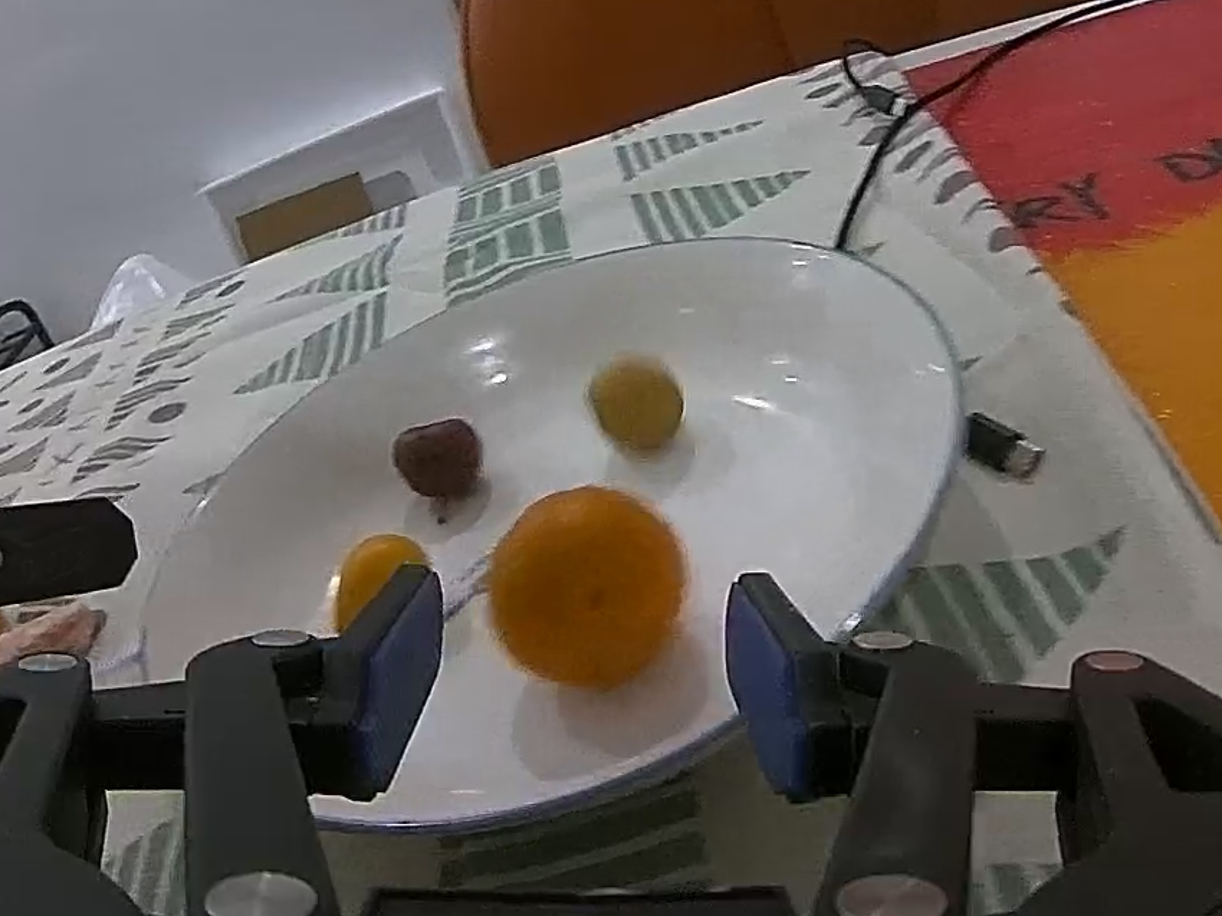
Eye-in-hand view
In the camera view, which way is the white plate at column 807, row 466 from the large orange at column 584, row 583: left or right?
(a) right
(b) left
Answer: a
When the small yellow fruit at column 639, row 401 is moved to the large orange at column 584, row 583, is the motion up or down in the image?
(a) down
(b) up
Answer: a
Imagine sliding the small yellow fruit at column 639, row 401 to where the white plate at column 807, row 466 is: how far left/right, up/down and forward/back does it go, by the camera's axes?
(a) 39 mm to the left, 14 mm down and 30 mm back
(b) 39 mm to the right, 14 mm down and 30 mm back
Answer: b
I need to know whether the small yellow fruit at column 639, row 401 is too wide for fingers that open to 50 mm. Is it?
(a) No
(b) Yes
Answer: a
Moving the small yellow fruit at column 639, row 401 so it sits at the large orange at column 584, row 583: farther from the camera, or closer to the camera?
(a) farther
(b) closer
Answer: b
